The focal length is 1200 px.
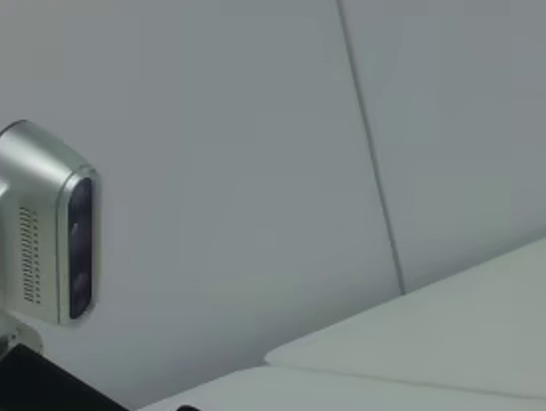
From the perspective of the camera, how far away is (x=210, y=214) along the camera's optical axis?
0.97 m

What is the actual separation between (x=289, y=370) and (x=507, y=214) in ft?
1.11

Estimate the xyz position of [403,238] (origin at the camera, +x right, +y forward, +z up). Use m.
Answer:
(0.116, 1.070, -0.029)

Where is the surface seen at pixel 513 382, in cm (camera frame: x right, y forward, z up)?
(14.6, 73.1, -10.7)

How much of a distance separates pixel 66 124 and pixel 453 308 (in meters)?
0.34

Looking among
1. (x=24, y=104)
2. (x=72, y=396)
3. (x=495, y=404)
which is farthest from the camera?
(x=24, y=104)

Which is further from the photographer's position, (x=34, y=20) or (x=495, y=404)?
(x=34, y=20)

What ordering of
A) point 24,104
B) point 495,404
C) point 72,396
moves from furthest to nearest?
point 24,104 > point 495,404 > point 72,396

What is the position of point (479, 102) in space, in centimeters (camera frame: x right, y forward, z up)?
(18.9, 111.2, 9.4)

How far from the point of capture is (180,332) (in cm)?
95.8

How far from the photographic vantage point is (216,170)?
975 millimetres

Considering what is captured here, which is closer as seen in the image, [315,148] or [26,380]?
[26,380]

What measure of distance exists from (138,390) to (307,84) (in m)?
0.29

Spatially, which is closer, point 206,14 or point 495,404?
point 495,404

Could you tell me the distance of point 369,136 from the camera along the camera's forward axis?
3.451ft

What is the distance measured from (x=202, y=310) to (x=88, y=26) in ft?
0.79

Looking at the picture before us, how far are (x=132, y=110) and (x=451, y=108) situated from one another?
0.31 m

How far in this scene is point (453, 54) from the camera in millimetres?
1096

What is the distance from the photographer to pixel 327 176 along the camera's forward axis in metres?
1.03

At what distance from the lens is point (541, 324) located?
2.786ft

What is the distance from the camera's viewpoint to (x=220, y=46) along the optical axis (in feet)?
3.20

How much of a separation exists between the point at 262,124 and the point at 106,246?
0.553 ft

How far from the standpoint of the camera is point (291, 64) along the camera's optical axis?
1009 mm
